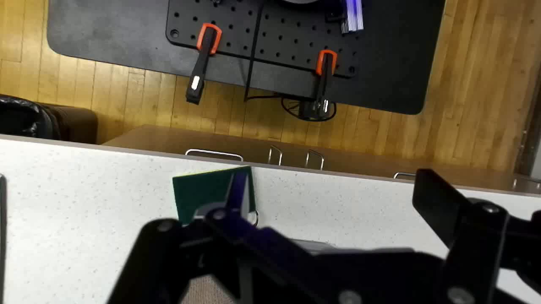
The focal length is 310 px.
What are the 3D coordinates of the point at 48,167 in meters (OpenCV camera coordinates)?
(-0.285, 0.020, 0.395)

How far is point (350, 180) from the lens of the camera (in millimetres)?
502

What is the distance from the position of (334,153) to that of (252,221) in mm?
926

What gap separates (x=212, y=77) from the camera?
51.2cm

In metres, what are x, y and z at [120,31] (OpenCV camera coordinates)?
(-0.232, -0.186, 0.474)

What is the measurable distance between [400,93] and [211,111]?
848mm

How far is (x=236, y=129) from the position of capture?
1.318 metres

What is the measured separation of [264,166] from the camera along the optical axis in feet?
1.542

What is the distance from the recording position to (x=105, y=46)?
0.472m

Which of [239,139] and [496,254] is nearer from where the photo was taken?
[496,254]

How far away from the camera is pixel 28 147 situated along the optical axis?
0.387 metres

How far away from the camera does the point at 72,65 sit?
1146mm

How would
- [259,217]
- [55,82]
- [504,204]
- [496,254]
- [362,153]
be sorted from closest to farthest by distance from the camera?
[496,254] → [259,217] → [504,204] → [55,82] → [362,153]

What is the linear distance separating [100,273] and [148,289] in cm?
42.3

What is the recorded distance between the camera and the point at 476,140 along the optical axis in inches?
63.90

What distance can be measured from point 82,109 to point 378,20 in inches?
41.45

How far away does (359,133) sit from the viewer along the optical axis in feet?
4.800

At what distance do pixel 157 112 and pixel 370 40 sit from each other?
3.040ft

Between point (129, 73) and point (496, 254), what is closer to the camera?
point (496, 254)

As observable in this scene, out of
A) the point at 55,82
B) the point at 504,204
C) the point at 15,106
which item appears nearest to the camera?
the point at 504,204

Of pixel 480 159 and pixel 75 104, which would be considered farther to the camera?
pixel 480 159

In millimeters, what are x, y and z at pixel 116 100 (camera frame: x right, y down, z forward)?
(-600, -201, 1194)

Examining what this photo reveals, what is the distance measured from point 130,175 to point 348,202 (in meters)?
0.333
